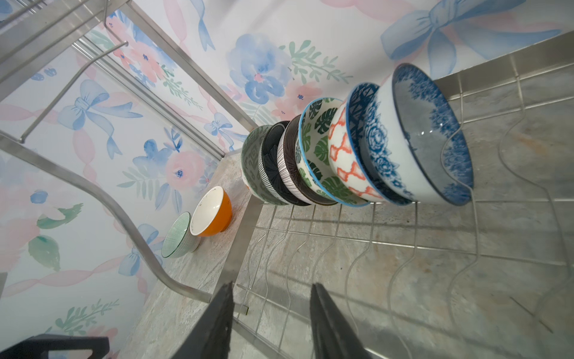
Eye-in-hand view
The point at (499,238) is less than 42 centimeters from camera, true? Yes
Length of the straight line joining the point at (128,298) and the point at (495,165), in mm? Close to 824 millimeters.
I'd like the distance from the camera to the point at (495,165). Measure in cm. 19.8 centimeters.
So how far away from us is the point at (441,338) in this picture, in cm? Estimated at 16.4 centimeters.
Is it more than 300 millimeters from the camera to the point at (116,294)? Yes
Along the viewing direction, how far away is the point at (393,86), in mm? Close to 148 millimeters.
